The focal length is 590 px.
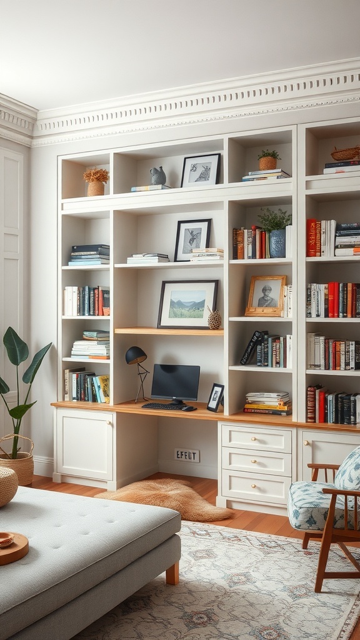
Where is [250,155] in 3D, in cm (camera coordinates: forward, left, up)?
(460, -55, 128)

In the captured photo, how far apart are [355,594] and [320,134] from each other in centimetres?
295

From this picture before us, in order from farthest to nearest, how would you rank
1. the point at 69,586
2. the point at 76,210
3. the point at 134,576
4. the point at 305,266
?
the point at 76,210, the point at 305,266, the point at 134,576, the point at 69,586

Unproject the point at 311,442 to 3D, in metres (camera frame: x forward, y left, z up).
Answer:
(3.93, -0.87, -0.81)

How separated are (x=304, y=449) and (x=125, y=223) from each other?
7.54ft

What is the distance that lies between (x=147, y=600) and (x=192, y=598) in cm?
22

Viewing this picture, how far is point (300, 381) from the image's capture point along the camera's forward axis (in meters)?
4.03

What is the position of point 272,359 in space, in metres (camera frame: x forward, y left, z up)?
(4.18, -0.66, -0.28)

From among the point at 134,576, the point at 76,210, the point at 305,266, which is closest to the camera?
the point at 134,576

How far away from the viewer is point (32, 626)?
2104 mm

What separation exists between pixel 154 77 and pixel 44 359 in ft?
8.02

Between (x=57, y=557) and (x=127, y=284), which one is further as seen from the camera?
(x=127, y=284)

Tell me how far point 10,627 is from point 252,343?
2.72 metres

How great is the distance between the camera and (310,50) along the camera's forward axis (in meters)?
3.70

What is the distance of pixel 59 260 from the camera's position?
16.4 ft

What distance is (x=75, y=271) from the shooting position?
17.0 feet

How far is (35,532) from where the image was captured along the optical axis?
2568 millimetres

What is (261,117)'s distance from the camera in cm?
417

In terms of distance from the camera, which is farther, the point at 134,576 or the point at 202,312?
the point at 202,312

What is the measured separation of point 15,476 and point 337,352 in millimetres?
2200

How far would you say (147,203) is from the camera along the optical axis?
4590mm

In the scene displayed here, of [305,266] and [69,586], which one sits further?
[305,266]

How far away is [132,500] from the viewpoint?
4.17m
